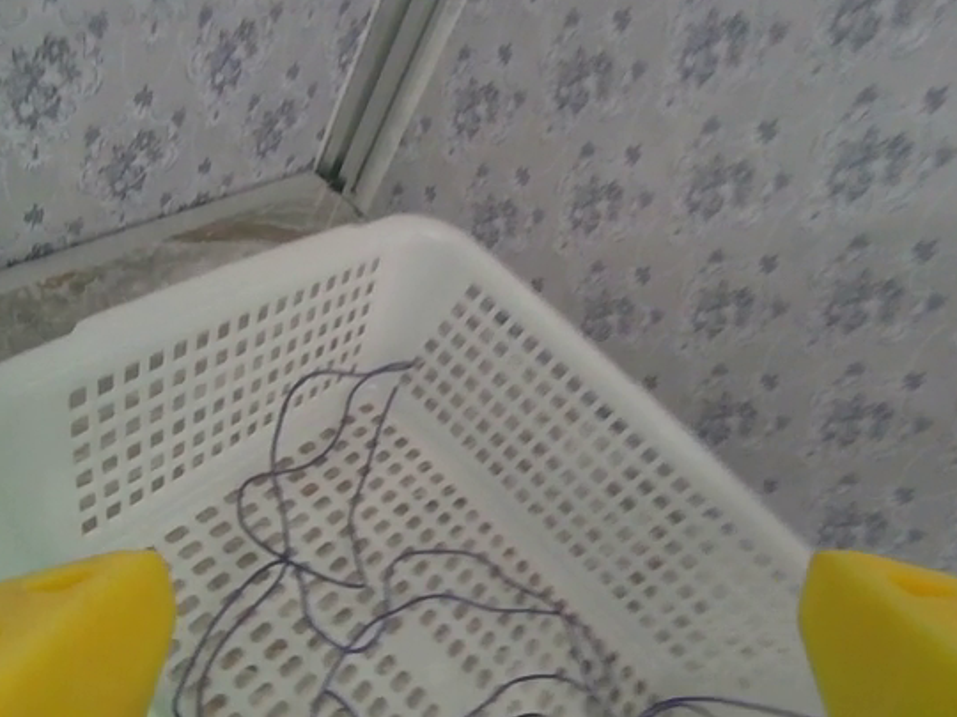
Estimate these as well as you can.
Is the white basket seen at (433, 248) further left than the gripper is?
Yes.
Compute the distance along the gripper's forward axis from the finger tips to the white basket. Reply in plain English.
Counting only the direction the gripper points, the white basket is ahead of the jaw tips by 11.2 in.
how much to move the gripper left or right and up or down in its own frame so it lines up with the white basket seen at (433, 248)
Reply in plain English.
The in-plane displacement from the gripper axis to the white basket seen at (433, 248) amounts to 1.1 in left and 2.0 in down.
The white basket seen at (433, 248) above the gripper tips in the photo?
Yes.
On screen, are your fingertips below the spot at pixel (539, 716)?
No.
